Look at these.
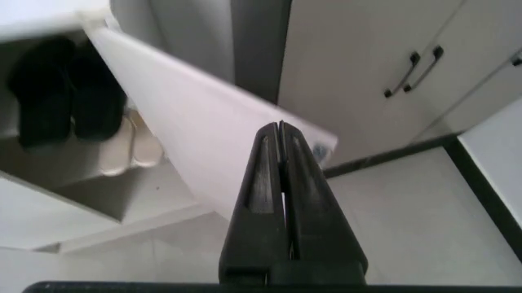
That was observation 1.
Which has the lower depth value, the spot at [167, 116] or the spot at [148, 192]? the spot at [167, 116]
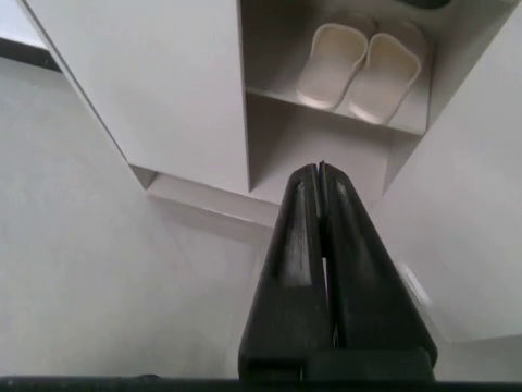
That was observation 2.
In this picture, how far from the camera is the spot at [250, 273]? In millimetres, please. 757 mm
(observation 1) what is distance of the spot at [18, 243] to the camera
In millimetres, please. 734 mm
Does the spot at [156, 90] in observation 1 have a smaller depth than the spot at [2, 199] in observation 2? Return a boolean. true
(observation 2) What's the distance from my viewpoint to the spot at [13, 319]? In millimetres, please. 757 mm
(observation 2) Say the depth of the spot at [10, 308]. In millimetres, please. 759 mm
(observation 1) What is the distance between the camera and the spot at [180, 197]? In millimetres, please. 926 mm
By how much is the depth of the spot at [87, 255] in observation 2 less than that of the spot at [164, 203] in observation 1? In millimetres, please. 122 mm
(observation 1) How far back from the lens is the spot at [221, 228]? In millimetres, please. 1020 mm
